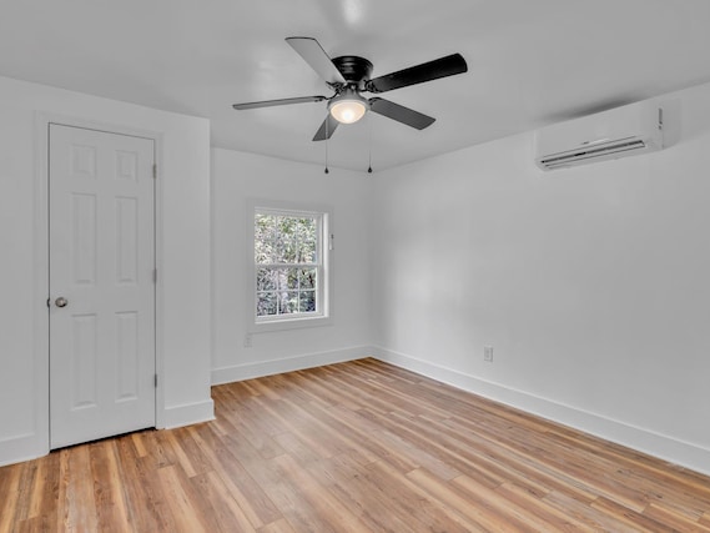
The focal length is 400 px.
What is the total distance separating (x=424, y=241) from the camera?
440 cm

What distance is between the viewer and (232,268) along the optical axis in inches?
161

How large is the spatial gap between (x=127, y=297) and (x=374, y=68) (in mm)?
2290

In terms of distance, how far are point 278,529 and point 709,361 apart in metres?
2.69

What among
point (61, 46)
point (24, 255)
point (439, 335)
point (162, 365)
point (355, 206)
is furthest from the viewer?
point (355, 206)

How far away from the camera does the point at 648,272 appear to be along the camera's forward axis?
2756 millimetres

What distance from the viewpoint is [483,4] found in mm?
1765

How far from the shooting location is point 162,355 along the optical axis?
2964mm

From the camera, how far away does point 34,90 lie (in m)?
2.52

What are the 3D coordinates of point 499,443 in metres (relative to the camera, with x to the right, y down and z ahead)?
(1.00, 1.23, 2.81)

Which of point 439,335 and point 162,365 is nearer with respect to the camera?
point 162,365

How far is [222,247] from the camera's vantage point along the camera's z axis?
13.2 ft

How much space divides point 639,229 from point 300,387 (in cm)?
310

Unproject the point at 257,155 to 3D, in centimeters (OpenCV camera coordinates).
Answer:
(-104, -118, 423)

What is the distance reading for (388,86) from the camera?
2.05 metres

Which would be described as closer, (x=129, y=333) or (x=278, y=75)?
(x=278, y=75)

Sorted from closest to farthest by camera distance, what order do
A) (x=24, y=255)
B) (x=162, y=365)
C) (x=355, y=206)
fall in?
1. (x=24, y=255)
2. (x=162, y=365)
3. (x=355, y=206)

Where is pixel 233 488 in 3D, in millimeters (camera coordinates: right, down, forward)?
(-676, 1237, 2211)

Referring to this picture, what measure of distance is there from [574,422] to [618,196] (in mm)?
1715

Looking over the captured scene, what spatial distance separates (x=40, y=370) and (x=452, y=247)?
3.51 meters

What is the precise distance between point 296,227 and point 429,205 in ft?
5.08

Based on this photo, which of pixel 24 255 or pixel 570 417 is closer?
pixel 24 255

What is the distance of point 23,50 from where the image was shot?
6.96 feet
